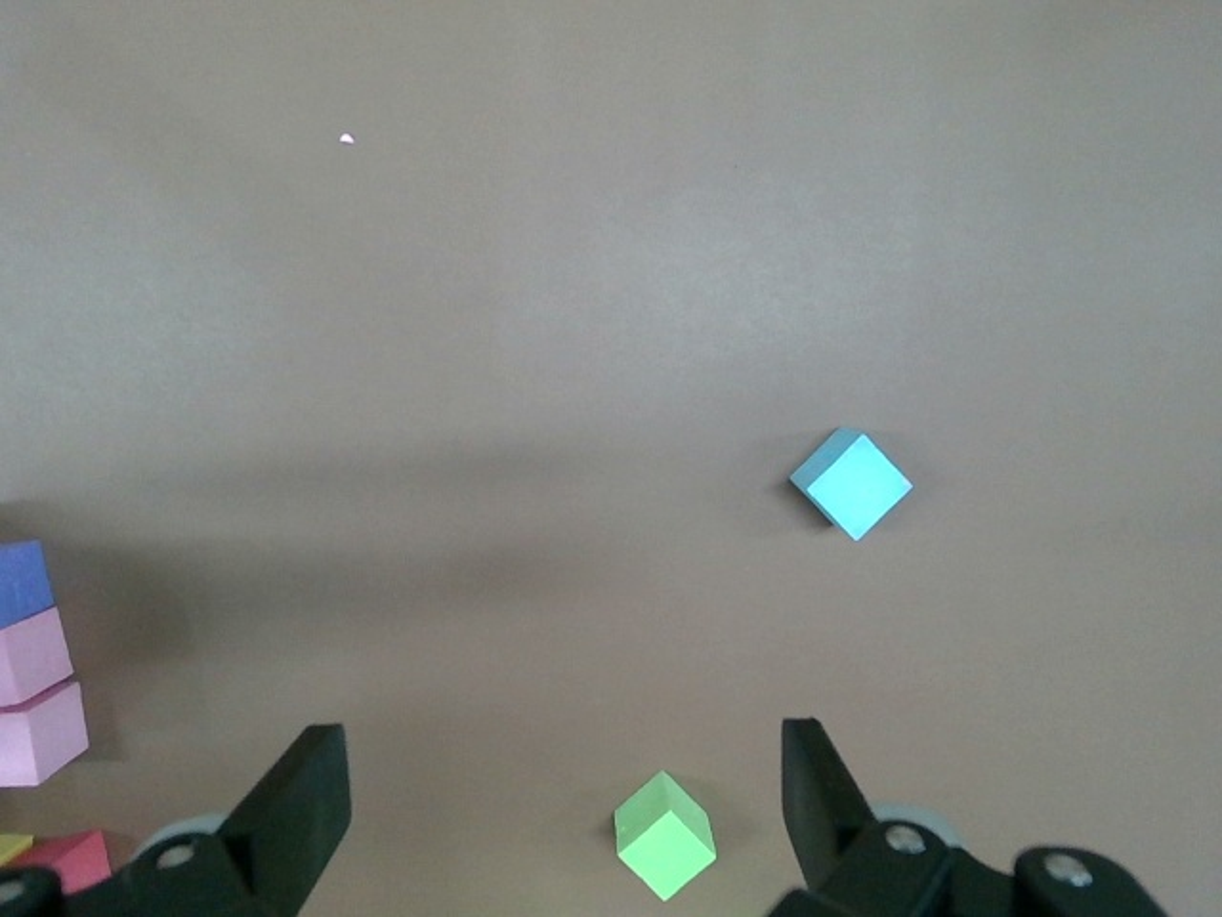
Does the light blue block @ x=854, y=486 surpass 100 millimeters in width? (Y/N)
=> N
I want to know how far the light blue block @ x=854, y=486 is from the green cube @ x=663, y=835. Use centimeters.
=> Roughly 32.5 centimeters
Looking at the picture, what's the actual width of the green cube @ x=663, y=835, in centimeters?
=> Roughly 8.1 centimeters
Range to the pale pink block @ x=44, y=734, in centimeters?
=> Roughly 60.0 centimeters
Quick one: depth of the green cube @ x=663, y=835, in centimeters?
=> Roughly 60.4 centimeters
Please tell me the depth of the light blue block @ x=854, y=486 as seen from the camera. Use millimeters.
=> Roughly 563 millimeters
